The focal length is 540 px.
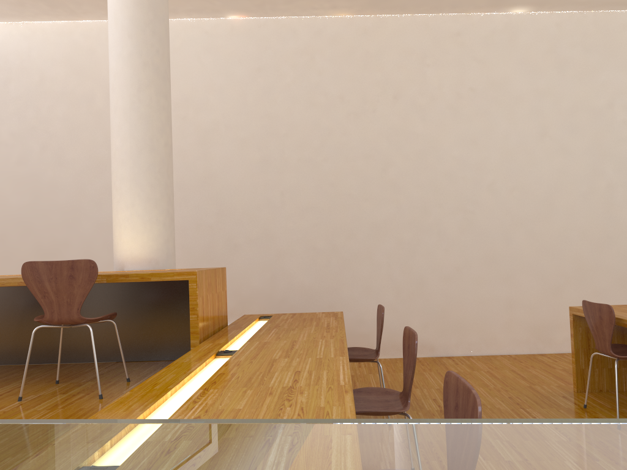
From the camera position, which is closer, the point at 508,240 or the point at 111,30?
the point at 111,30

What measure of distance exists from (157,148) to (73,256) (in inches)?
91.3

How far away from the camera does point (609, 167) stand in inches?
210

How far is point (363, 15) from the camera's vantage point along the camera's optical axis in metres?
5.48

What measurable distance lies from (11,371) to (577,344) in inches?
151

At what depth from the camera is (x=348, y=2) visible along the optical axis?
5.23m

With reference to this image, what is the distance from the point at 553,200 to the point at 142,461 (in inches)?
205

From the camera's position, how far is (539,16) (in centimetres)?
541

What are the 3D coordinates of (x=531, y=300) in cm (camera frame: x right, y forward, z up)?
(214, 531, -64)

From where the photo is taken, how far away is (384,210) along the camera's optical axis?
17.7 feet

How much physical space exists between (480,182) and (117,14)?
11.7ft

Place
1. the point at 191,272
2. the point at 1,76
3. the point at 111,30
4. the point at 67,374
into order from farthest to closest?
the point at 1,76 → the point at 111,30 → the point at 67,374 → the point at 191,272

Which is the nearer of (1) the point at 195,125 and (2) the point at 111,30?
(2) the point at 111,30

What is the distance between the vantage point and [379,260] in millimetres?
5388

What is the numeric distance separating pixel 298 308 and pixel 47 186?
2853mm

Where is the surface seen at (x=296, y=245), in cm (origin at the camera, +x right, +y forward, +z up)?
(-17, 543, -11)

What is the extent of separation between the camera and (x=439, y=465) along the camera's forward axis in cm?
86

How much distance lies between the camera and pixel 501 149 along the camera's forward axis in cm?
538

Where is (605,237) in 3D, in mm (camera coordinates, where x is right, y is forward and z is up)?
(2855, 5303, -27)

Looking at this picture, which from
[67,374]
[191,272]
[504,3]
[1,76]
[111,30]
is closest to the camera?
[191,272]

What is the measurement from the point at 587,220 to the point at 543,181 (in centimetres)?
57

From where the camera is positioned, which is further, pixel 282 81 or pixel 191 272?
pixel 282 81

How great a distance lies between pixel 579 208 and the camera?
5324 millimetres
